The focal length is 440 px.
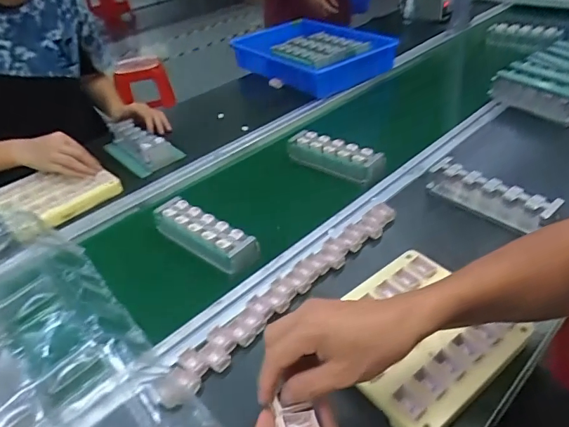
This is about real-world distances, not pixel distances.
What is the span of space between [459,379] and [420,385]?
0.133ft

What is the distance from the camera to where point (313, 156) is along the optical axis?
33.87 inches

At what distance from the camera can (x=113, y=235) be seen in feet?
2.581

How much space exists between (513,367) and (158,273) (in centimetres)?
58.0

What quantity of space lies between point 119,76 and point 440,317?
2513 mm

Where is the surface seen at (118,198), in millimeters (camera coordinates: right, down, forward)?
(-317, -29, 849)

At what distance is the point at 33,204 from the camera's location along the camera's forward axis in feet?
2.661

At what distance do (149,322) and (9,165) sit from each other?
410mm

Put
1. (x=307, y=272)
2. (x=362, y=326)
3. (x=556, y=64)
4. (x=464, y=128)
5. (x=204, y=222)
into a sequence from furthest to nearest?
1. (x=556, y=64)
2. (x=464, y=128)
3. (x=204, y=222)
4. (x=307, y=272)
5. (x=362, y=326)

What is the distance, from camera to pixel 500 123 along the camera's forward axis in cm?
91.4

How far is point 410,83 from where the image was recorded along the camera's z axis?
1307 mm

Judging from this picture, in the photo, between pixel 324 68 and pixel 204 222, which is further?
pixel 324 68

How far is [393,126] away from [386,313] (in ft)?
3.413

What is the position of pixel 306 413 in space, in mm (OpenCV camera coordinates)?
(19, 171, 380)

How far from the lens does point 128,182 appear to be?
89.0cm

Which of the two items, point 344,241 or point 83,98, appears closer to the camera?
point 344,241

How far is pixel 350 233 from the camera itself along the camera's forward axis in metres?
0.682

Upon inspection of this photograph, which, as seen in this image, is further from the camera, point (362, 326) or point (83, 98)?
point (83, 98)

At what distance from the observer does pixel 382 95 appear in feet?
4.086

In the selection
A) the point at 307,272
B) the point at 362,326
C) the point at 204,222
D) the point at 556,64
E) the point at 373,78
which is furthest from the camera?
the point at 373,78

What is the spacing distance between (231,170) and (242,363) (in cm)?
48.9

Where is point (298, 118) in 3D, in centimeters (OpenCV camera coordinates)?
(3.3, -22.9, 106.9)

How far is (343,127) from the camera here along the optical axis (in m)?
1.207
